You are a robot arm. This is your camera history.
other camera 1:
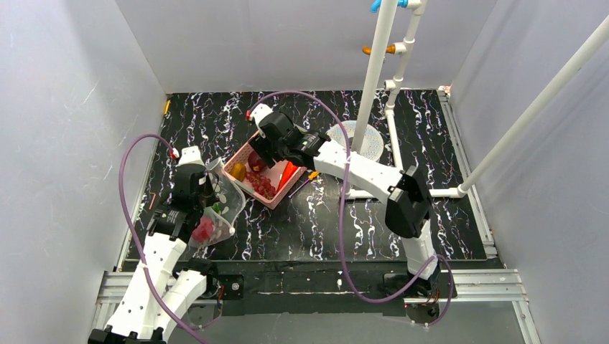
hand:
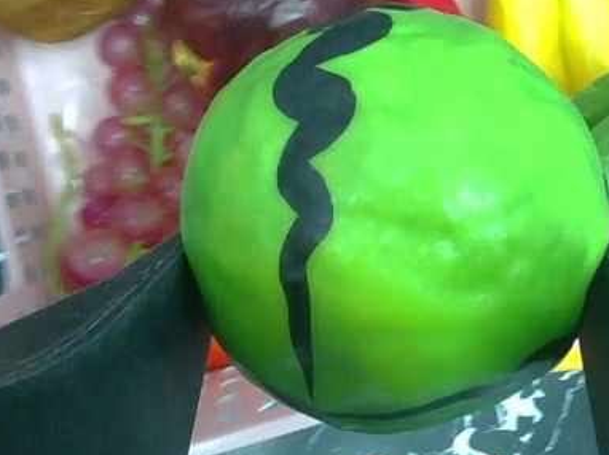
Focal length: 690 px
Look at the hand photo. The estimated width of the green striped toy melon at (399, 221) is 7 centimeters.
